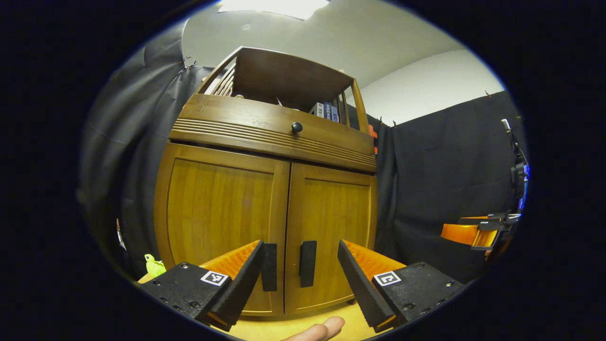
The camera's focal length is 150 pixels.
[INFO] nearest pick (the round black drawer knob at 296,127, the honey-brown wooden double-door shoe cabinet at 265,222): the honey-brown wooden double-door shoe cabinet
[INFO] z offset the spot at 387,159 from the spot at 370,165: 69 cm
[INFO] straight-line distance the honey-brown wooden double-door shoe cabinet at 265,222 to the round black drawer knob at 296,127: 23 cm
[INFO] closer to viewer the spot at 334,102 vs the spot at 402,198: the spot at 334,102
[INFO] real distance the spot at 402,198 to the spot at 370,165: 86 cm
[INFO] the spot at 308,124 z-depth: 36 cm
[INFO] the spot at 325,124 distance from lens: 38 cm
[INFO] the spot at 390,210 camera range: 103 cm
